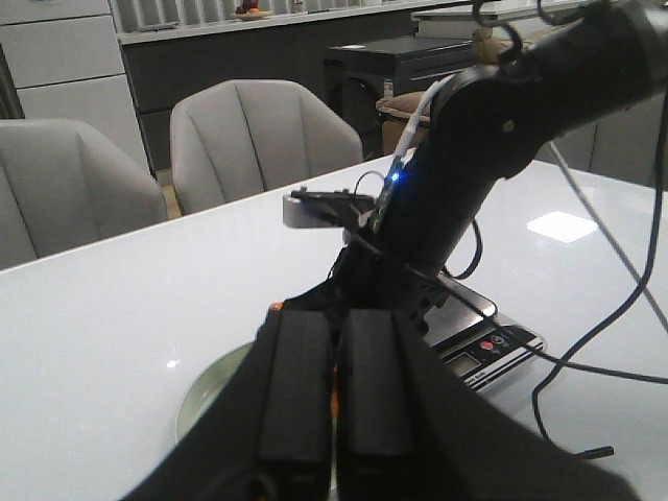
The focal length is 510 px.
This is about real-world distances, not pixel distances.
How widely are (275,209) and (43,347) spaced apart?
0.429m

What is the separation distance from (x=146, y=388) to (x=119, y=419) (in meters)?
0.041

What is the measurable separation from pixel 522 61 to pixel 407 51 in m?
1.907

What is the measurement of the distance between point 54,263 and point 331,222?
0.606m

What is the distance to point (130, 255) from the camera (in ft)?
2.638

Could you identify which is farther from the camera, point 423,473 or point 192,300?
point 192,300

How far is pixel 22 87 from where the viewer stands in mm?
2807

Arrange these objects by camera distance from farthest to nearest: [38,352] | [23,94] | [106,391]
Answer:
1. [23,94]
2. [38,352]
3. [106,391]

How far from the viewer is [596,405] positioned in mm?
451

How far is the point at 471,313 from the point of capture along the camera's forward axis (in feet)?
1.732

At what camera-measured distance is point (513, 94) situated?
0.289 m

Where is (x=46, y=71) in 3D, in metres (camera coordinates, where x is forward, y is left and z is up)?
(2.830, 1.581, 0.854)

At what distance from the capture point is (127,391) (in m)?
0.522

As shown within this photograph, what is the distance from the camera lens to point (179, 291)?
2.266 feet

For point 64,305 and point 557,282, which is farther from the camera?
point 64,305

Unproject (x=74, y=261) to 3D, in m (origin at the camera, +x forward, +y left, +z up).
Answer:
(0.803, 0.405, -0.053)

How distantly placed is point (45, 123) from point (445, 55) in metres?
1.602

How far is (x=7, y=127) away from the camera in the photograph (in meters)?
1.036

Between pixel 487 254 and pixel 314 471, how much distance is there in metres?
0.672

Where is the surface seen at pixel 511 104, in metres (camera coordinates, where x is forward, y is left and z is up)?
(0.290, -0.100, 0.069)

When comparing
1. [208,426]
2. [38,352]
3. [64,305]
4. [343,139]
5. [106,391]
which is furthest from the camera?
[343,139]

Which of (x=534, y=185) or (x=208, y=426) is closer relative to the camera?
(x=208, y=426)

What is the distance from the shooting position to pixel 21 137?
1.035 meters
